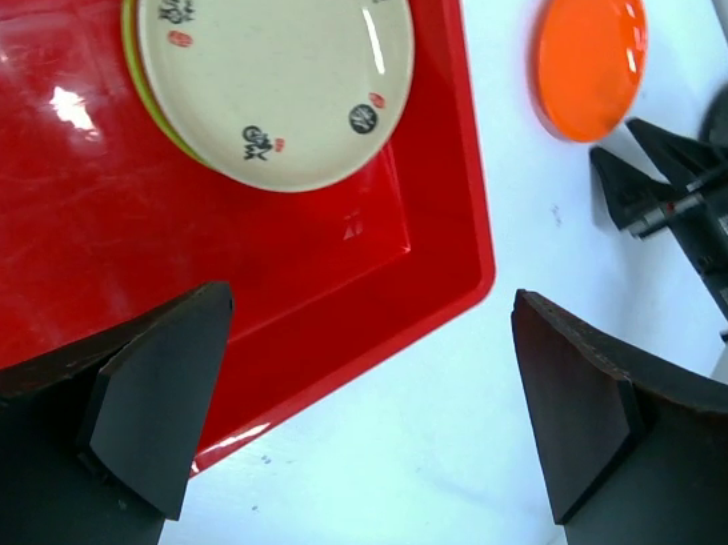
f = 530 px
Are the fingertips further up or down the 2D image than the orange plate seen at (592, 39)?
Down
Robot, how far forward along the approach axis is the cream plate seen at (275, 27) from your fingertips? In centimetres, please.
Approximately 17.2 cm
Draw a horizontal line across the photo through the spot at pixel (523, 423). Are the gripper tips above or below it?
Above
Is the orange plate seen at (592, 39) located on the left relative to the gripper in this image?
Nope
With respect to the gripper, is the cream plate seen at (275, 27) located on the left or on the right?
Left
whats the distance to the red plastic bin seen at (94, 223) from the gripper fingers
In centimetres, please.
Approximately 19.8 cm
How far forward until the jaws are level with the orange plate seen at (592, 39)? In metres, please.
Approximately 0.351 m
